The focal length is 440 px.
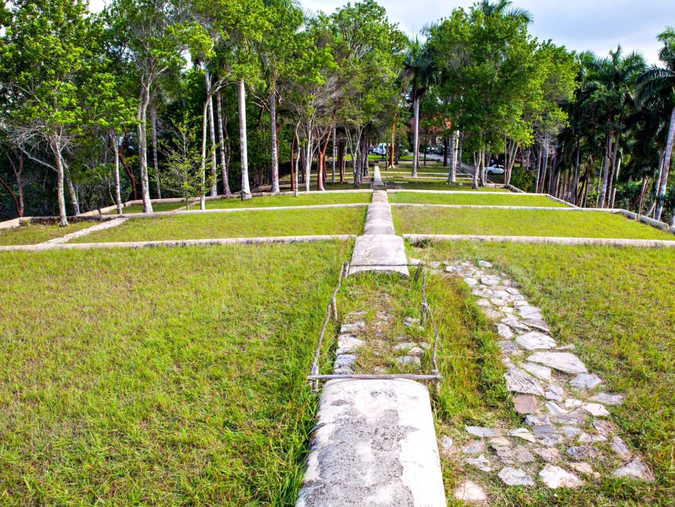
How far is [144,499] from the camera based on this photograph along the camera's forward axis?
8.09ft

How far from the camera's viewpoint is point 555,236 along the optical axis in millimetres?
9278

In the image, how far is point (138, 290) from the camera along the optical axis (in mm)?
5885

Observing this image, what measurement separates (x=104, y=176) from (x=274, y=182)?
257 inches

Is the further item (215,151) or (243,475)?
(215,151)

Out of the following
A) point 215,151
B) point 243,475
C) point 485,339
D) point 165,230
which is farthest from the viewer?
point 215,151

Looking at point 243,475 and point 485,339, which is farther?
point 485,339

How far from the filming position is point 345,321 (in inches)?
175

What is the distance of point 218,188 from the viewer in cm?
2473

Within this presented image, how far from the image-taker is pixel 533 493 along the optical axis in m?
2.46

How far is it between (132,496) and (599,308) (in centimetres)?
484

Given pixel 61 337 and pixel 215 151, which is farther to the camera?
pixel 215 151

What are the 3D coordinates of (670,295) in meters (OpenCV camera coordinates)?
(4.05, 0.51, 5.17)

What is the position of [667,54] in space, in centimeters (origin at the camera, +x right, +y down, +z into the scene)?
(1456, -876, 1874)

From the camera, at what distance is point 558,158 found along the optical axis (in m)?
29.8

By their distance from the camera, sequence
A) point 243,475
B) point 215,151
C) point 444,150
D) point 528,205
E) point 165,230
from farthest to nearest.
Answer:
point 444,150
point 215,151
point 528,205
point 165,230
point 243,475

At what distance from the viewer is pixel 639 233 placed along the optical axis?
10000mm

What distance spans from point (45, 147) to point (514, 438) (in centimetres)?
1692

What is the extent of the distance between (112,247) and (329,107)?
42.9ft

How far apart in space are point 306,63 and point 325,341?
48.7 feet

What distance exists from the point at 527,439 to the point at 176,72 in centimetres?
1691

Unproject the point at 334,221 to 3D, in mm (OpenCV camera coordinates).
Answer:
(-75, -806, 11080)

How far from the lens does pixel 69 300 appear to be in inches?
222
